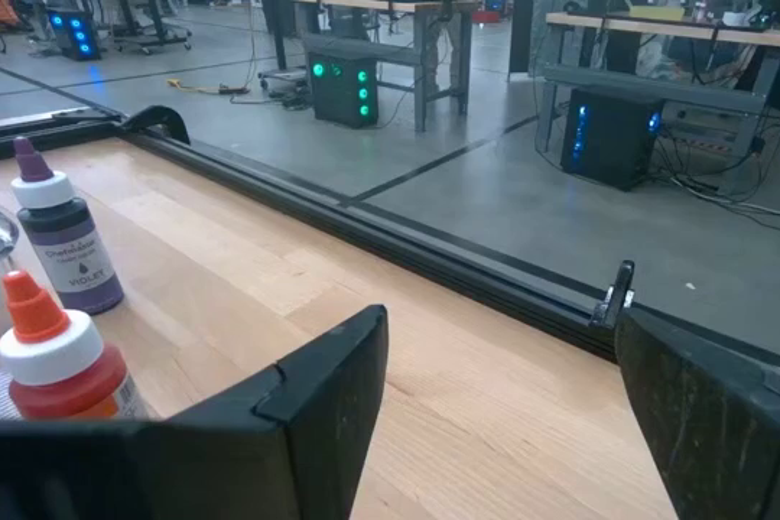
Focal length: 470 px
How much further along its pointing direction must the tool tip go to reach the level of the purple bottle (centimetres)? Format: JSON Answer: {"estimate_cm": 18.2}
Would lining up on the purple bottle mean heading right? Format: JSON Answer: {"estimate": false}
